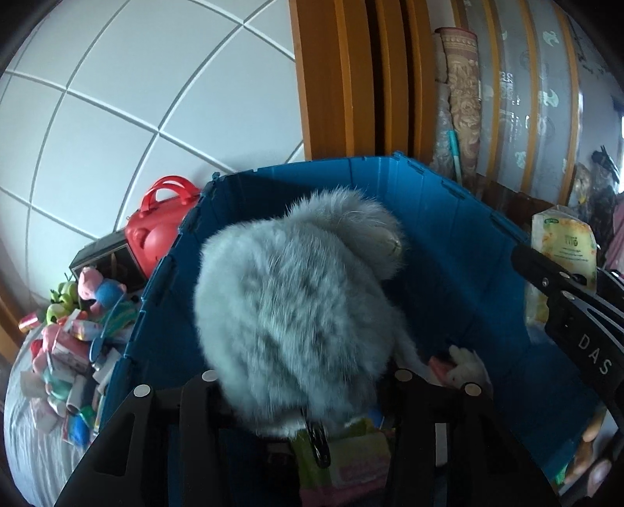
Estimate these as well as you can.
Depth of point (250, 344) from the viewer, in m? 0.065 meters
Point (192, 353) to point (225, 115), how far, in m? 0.681 meters
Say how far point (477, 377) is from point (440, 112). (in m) 0.924 meters
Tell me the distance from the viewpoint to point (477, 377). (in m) 0.224 meters
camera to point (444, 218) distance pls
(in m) 0.336 meters
